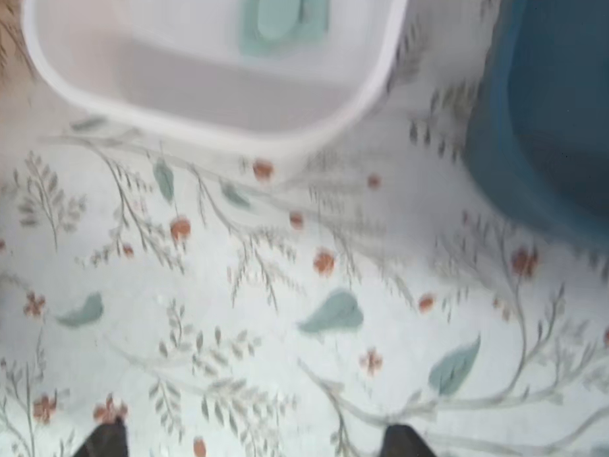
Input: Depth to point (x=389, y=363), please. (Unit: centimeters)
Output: 22.7 cm.
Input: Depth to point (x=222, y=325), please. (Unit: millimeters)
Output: 228 mm.
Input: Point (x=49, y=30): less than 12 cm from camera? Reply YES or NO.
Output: NO.
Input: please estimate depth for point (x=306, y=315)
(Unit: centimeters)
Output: 22.9 cm.
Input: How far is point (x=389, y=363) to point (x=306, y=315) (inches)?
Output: 1.8 in.
